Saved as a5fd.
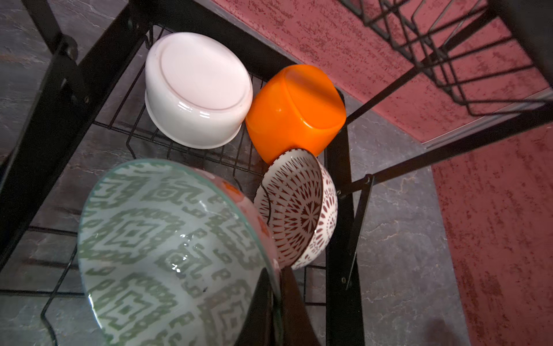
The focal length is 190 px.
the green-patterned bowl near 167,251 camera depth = 0.138 m
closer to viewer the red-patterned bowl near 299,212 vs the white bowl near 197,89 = the white bowl
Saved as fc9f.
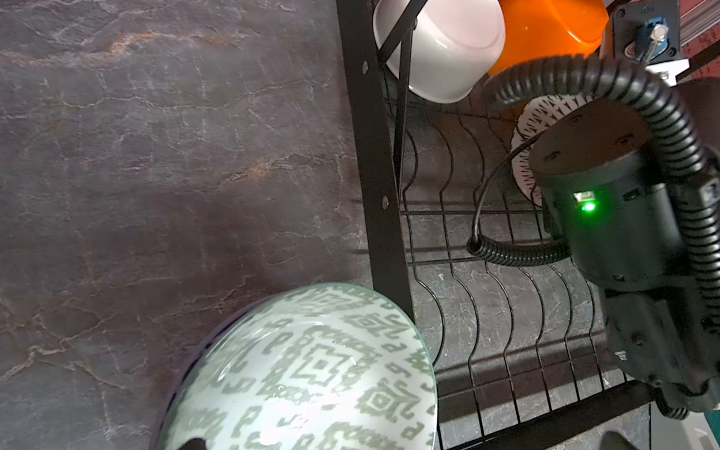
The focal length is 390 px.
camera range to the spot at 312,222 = 0.293 m
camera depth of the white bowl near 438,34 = 0.288 m
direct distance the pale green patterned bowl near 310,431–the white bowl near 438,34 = 0.259 m
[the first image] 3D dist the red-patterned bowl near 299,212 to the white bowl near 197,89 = 0.163 m
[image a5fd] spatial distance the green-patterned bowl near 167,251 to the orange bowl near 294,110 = 0.158 m
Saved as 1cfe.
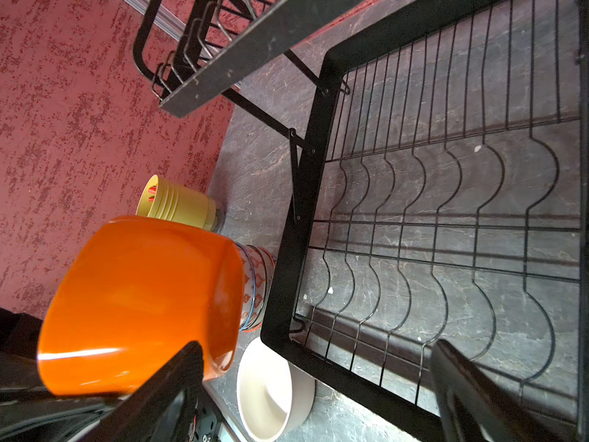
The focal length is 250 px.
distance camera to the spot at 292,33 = 0.114 m
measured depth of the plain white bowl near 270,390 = 0.375 m
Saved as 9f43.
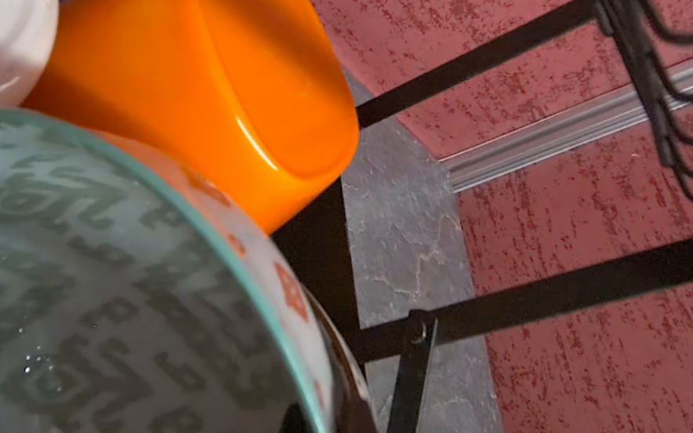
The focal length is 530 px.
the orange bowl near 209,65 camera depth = 0.140 m
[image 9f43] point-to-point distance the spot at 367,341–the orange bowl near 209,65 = 0.126 m
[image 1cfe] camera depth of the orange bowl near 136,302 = 0.144 m
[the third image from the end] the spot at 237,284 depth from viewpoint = 0.262 m
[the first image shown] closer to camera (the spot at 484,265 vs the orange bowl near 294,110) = the orange bowl near 294,110
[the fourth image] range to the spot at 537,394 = 0.604 m
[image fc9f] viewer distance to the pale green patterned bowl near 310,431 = 0.183 m
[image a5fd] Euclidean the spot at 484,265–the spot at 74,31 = 0.791 m
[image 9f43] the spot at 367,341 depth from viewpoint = 0.222 m
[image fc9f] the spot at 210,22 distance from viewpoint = 0.309 m
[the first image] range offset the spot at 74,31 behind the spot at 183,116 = 0.044 m
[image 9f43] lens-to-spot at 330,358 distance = 0.088 m
